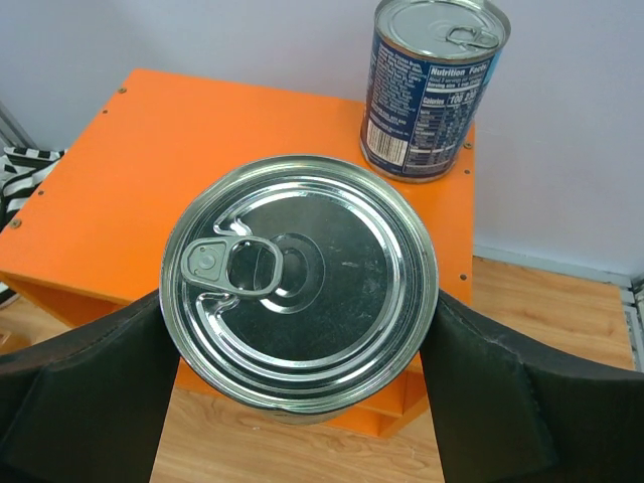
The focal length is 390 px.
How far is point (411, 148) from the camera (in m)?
0.287
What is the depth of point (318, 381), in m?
0.108
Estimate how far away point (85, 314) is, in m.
0.381
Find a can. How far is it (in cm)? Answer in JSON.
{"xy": [437, 47], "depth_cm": 23.5}
